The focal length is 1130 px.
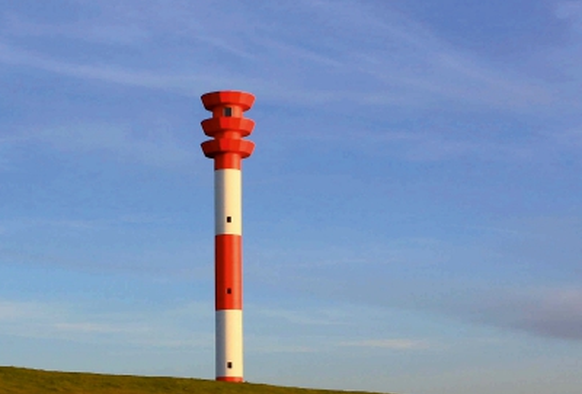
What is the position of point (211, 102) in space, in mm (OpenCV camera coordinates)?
(-5347, -6347, 76418)

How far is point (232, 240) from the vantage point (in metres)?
73.9

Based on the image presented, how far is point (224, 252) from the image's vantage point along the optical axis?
7362 centimetres

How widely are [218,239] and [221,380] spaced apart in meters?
9.34

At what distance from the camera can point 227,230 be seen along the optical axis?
2918 inches

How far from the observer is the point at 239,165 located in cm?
7598

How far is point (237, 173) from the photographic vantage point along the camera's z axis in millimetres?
75634

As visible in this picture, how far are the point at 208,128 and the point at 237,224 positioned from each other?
6.99 meters

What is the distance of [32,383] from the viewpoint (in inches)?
2732

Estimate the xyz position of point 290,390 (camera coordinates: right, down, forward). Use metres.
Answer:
(-0.05, 13.55, 78.82)

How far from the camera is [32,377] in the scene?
234 ft

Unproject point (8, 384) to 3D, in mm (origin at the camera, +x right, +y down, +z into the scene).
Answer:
(-17185, 11390, 67806)

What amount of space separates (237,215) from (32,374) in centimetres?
1684

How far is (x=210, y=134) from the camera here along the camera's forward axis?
251ft

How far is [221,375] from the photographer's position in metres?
74.3
